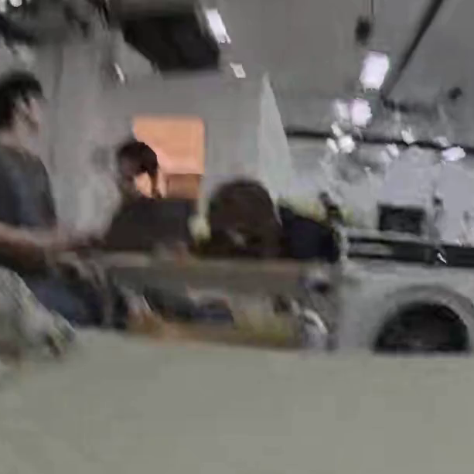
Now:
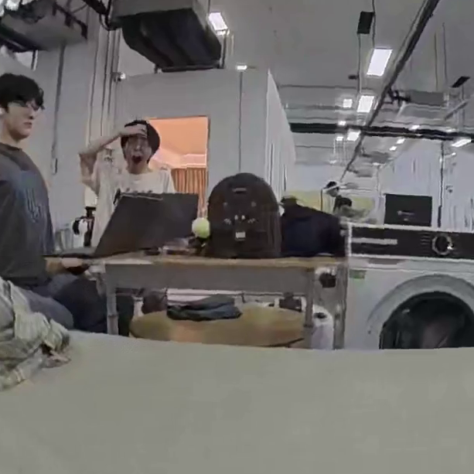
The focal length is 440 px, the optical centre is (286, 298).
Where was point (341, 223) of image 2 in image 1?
[335, 230]
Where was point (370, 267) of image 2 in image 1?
[363, 275]
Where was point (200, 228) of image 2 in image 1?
[200, 232]
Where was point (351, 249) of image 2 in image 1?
[345, 257]
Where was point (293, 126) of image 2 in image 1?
[288, 132]
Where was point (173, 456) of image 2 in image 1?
[181, 446]
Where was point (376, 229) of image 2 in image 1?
[370, 238]
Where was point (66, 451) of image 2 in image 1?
[76, 439]
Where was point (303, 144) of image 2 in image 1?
[297, 151]
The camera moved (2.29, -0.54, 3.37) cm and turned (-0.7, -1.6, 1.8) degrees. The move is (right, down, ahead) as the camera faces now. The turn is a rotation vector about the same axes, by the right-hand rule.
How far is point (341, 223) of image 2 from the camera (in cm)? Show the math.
Match in image 1: (335, 230)
Lens distortion: small
With the camera's turn undone = (335, 230) rotated by (0.7, 1.6, -1.8) degrees = (345, 223)
Shift in x = 345 − 341 = 4 px, too small to triangulate
Estimated depth ≈ 143.3 cm
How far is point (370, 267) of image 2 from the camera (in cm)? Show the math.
Match in image 1: (363, 275)
Lens distortion: small
With the camera's turn undone = (363, 275) rotated by (0.7, 1.6, -1.8) degrees = (375, 267)
Shift in x = 375 − 370 = 5 px, too small to triangulate
Estimated depth ≈ 133.6 cm
